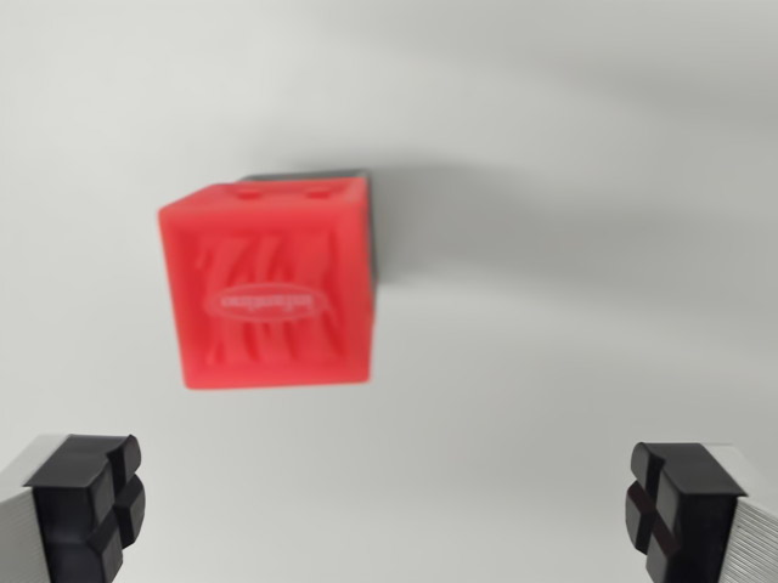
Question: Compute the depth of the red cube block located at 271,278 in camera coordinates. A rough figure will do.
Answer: 171 mm

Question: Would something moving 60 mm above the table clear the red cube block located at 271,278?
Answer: no

